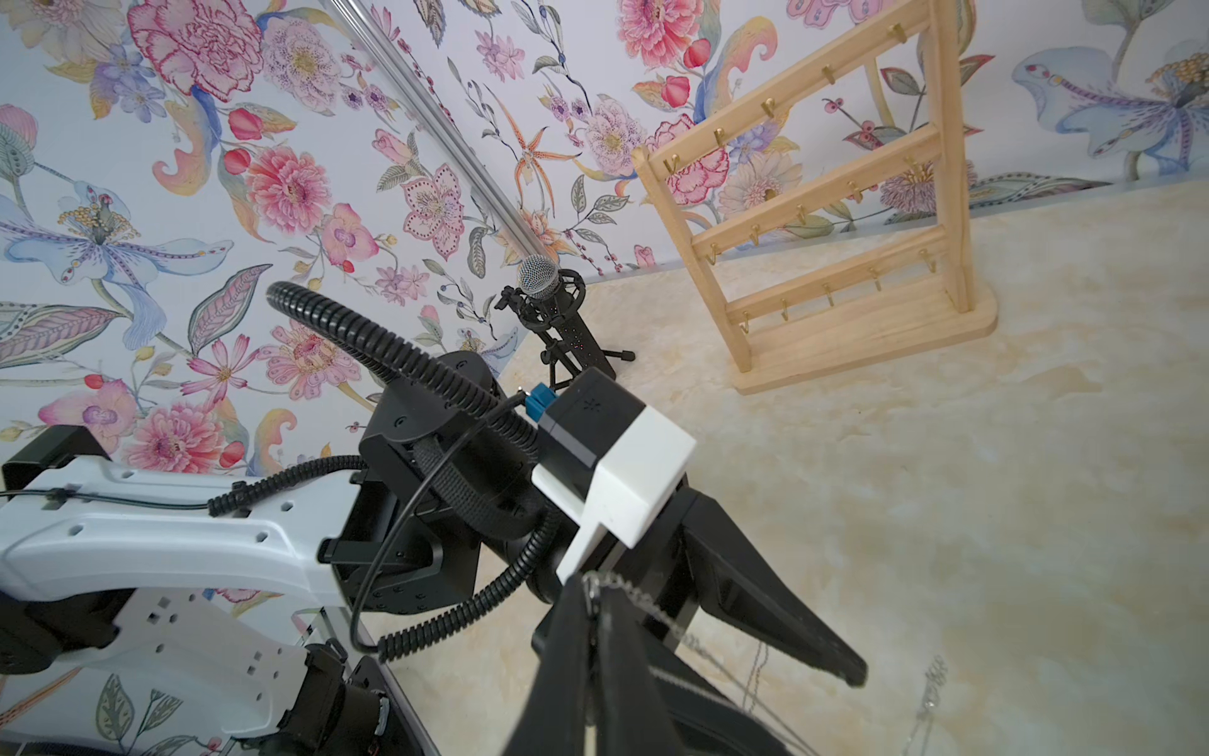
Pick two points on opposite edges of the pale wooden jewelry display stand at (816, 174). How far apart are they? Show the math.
True span: about 26.9 cm
Edges: (790, 68), (863, 365)
Apparent span = sqrt((863 - 790)^2 + (365 - 68)^2) = 306 px
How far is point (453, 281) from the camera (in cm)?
89.1
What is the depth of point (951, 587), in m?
0.295
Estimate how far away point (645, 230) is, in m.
0.795
